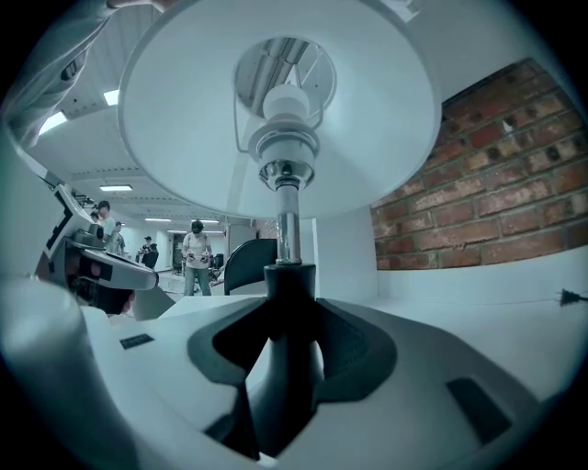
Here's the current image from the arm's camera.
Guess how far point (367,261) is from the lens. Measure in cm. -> About 37.3 cm
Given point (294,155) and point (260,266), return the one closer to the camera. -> Point (294,155)
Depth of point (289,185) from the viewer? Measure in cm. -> About 10.3 cm
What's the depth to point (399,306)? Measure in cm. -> About 27.0 cm
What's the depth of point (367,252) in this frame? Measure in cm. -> About 37.8 cm
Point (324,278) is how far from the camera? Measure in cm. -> About 30.0 cm
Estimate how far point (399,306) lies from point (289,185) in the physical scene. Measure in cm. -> About 37.5 cm
